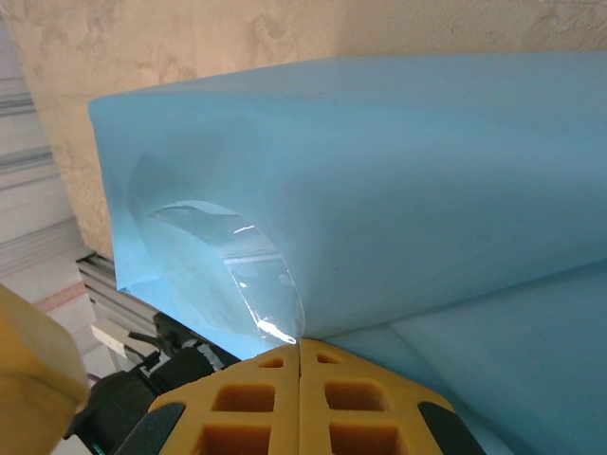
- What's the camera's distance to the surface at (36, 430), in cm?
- Around 5.8 cm.
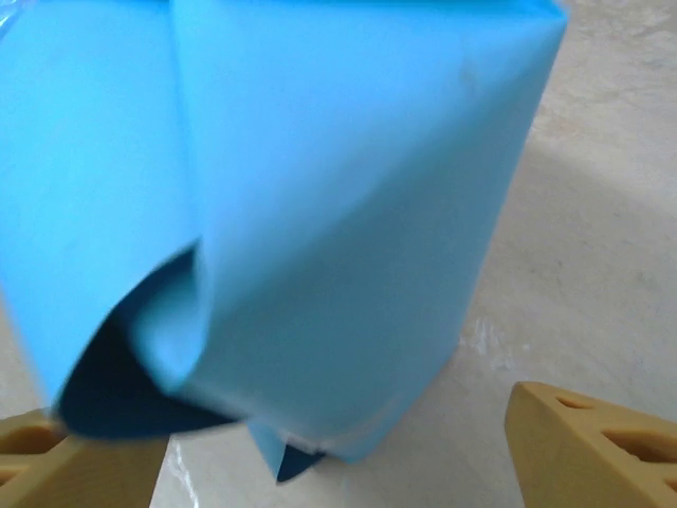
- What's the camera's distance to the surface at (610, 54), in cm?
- Around 25.4 cm.
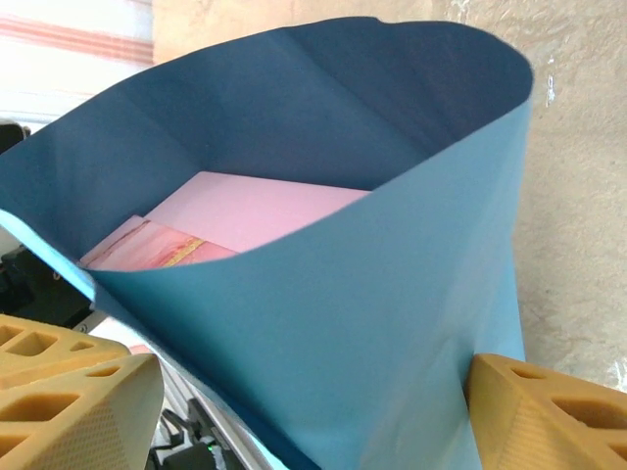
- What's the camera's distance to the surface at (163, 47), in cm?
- Around 53.8 cm.
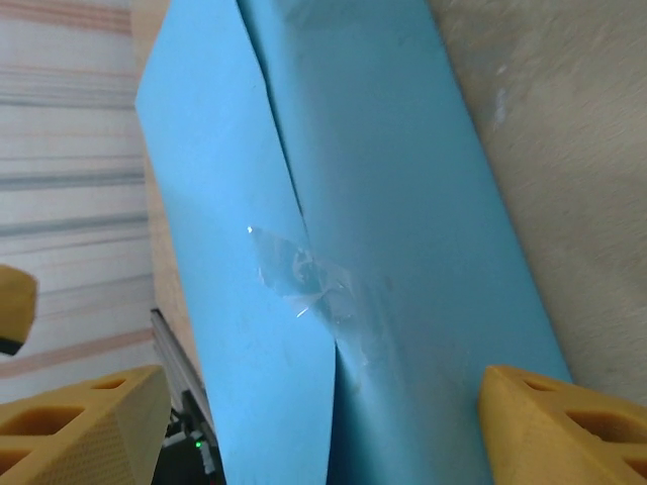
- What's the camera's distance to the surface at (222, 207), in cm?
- Around 14.4 cm.
